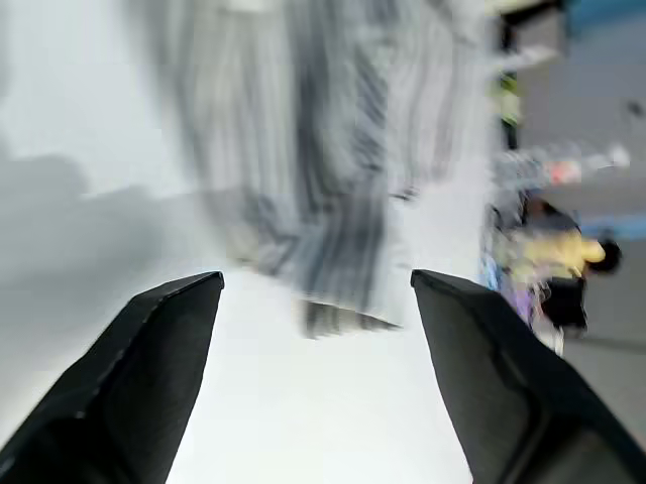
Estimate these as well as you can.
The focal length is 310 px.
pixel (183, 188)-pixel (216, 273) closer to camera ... pixel (216, 273)
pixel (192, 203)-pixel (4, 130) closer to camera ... pixel (4, 130)
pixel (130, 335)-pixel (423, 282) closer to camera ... pixel (130, 335)
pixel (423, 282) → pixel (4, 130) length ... 5 in
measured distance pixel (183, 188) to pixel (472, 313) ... 4 in
